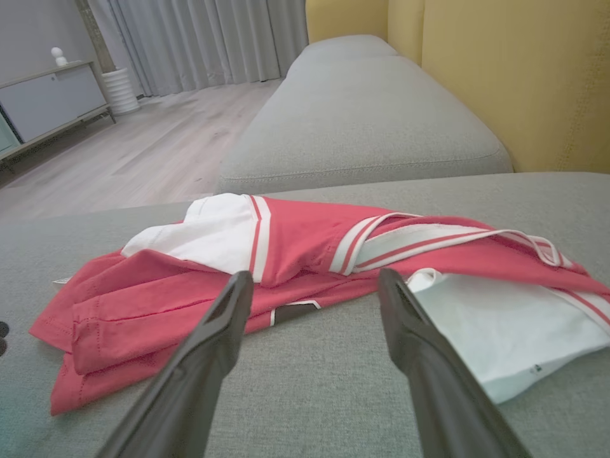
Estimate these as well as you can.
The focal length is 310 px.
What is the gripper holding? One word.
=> Nothing
Which of these is closer to the viewer: the surface at column 602, row 241 or the yellow backrest located at column 570, row 83?
=> the surface at column 602, row 241
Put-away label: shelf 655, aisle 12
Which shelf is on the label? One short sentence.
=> The label says shelf 655.
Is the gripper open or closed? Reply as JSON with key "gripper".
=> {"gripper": "open"}
does the surface at column 298, row 42 sit closer to the lens than the surface at column 217, row 111 does
=> no
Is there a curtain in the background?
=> Yes, a grey one.
